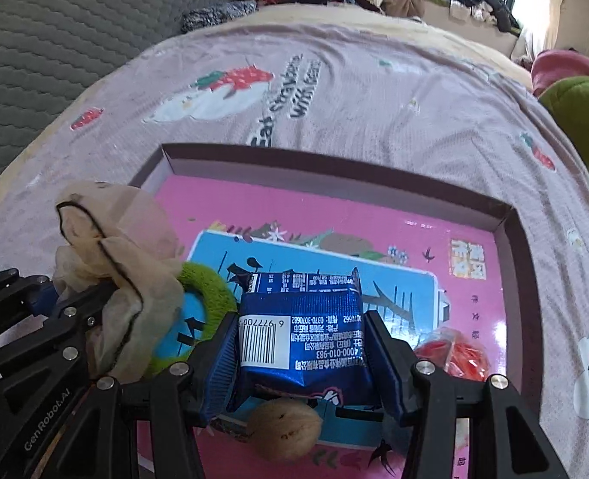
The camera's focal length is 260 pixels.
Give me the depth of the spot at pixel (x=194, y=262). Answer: 15 cm.
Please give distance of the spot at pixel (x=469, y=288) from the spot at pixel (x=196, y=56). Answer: 55 cm.
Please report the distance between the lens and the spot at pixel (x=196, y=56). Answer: 39 cm.
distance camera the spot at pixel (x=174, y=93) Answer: 31 cm.
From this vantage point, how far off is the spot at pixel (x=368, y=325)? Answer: 10 cm.
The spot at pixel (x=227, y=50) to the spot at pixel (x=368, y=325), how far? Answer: 52 cm.
